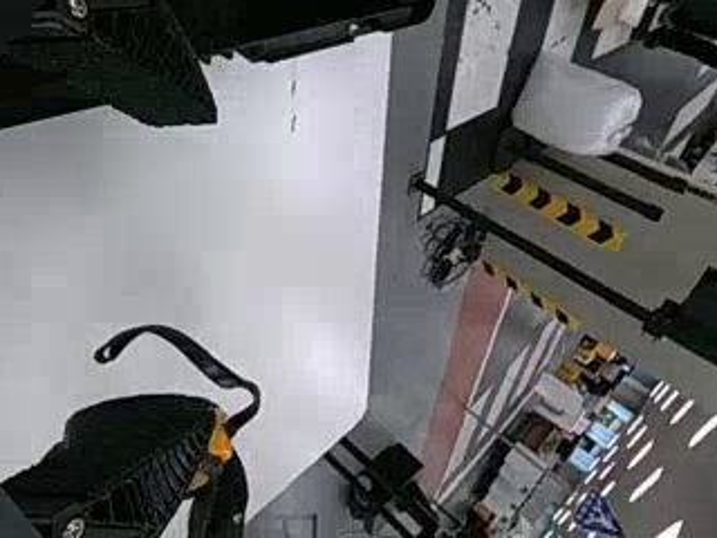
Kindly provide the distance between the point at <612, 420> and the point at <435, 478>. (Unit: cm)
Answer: The straight-line distance between the point at <612, 420> and the point at <435, 478> is 584.3cm.
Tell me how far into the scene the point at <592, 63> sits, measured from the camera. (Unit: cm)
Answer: The point at <592, 63> is at a depth of 305.2cm.
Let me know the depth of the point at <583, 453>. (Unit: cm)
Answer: The distance between the lens and the point at <583, 453> is 1002.7cm.
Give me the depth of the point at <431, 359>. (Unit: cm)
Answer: The depth of the point at <431, 359> is 377.2cm.
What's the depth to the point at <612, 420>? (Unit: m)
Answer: The point at <612, 420> has a depth from the camera of 10.096m.
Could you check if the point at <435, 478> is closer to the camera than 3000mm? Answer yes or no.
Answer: No
